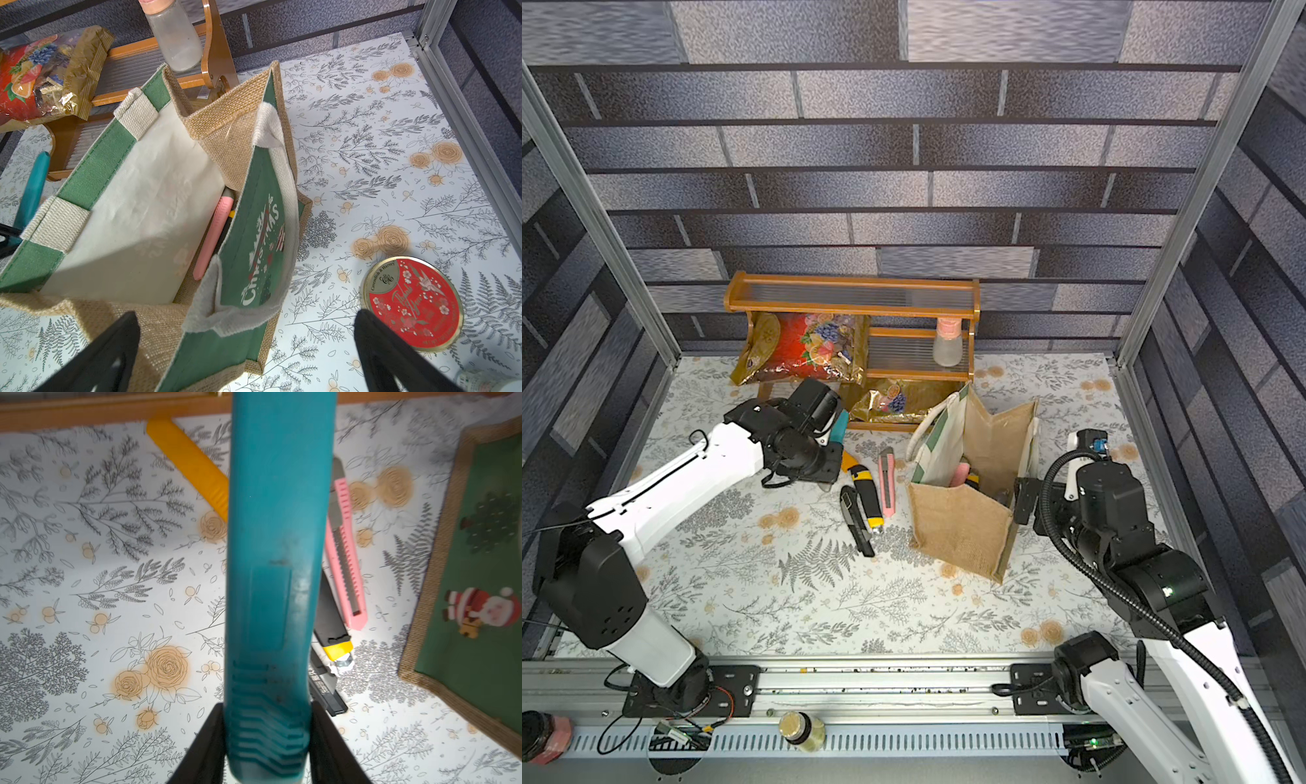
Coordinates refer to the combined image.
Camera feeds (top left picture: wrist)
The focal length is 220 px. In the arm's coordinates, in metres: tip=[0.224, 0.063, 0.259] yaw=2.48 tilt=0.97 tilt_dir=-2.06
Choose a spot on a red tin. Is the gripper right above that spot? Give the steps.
Red tin: pixel (412, 301)
Going straight down, the gripper lands at: (288, 323)
Error right in the picture: about 0.152 m
Error up in the picture: about 0.023 m
Picture right, in the arm's axes = (cos(yaw), sin(yaw)) = (cos(2.48), sin(2.48)) = (-0.789, 0.614)
Picture up, in the arm's axes = (-sin(yaw), cos(yaw)) = (-0.614, -0.789)
Move = error right * picture right + error up * picture up = 0.152 * (-0.789, 0.614) + 0.023 * (-0.614, -0.789) = (-0.134, 0.075) m
New position = tip + move = (0.224, 0.063) + (-0.134, 0.075) = (0.090, 0.138) m
Length of the move = sqrt((-0.134)^2 + 0.075^2) = 0.154 m
Lined up (within 0.02 m)? 0.154 >= 0.02, so no
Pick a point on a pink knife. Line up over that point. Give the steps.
Pink knife: pixel (213, 234)
Going straight down, the gripper lands at: (288, 323)
Error right in the picture: about -0.117 m
Error up in the picture: about 0.127 m
Picture right, in the arm's axes = (cos(yaw), sin(yaw)) = (cos(2.48), sin(2.48)) = (-0.789, 0.614)
Picture up, in the arm's axes = (-sin(yaw), cos(yaw)) = (-0.614, -0.789)
Move = error right * picture right + error up * picture up = -0.117 * (-0.789, 0.614) + 0.127 * (-0.614, -0.789) = (0.014, -0.172) m
New position = tip + move = (0.224, 0.063) + (0.014, -0.172) = (0.238, -0.109) m
Length of the move = sqrt(0.014^2 + (-0.172)^2) = 0.173 m
Lined up to begin with (within 0.02 m)? 0.173 >= 0.02, so no
